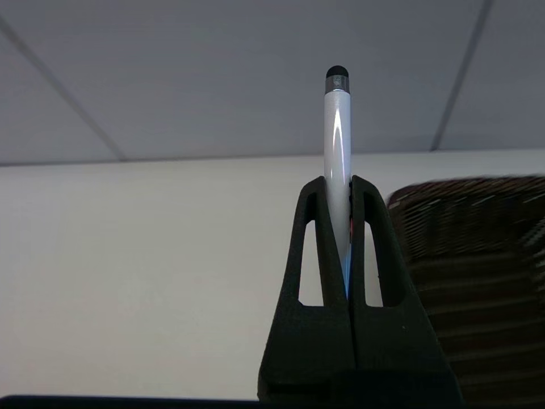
what is distance of the basket seen at (515, 272) to the camera
[m] Tell me briefly.
Answer: About 0.365 m from the camera.
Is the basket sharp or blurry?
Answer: Blurry
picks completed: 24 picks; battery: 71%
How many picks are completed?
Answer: 24 picks
What distance separates the surface at (164, 29) from the camera, in m? Tell me briefly.
Answer: The camera is 0.334 m from the surface at (164, 29).
Which is at a greater distance from the camera, the surface at (147, 296) or the surface at (518, 278)? Tell me briefly.
Answer: The surface at (147, 296) lies farther out.
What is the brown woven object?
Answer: A basket
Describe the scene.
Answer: A black two-fingered gripper holds a slim white pen upright, with a dark rounded tip at the top. Behind it is a plain white surface, with a brown woven basket on the right. A grey area crossed by thin dark lines fills the top of the view.
I want to know how far the surface at (453, 149) is from the camera. [m] Tell me briefly.
Answer: The surface at (453, 149) sits about 0.460 m away.
